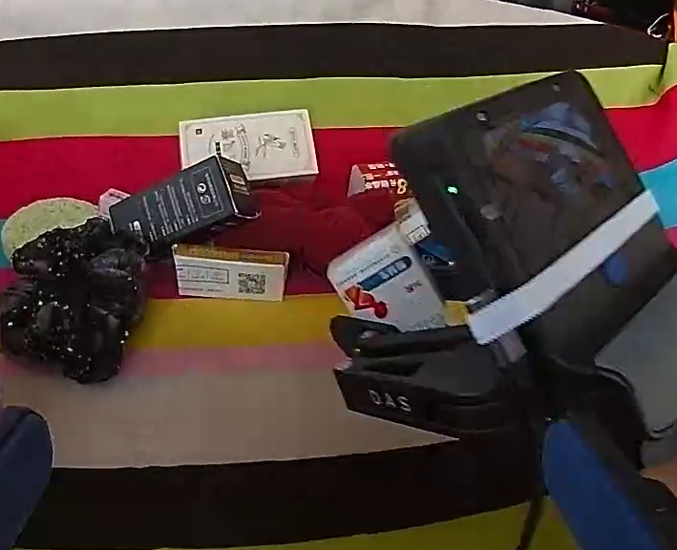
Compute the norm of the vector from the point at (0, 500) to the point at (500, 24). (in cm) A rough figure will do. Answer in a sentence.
Between the point at (0, 500) and the point at (500, 24), the distance is 48 cm.
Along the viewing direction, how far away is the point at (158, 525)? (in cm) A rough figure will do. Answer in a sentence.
The point at (158, 525) sits 22 cm from the camera.
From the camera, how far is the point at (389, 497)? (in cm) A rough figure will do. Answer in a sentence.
The distance between the lens and the point at (389, 497) is 25 cm.
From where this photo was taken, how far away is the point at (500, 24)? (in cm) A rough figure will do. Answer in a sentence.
Along the camera's viewing axis, the point at (500, 24) is 45 cm out.
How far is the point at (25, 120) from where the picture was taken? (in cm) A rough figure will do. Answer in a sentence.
The z-distance from the camera to the point at (25, 120) is 40 cm.
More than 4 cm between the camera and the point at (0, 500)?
Yes.
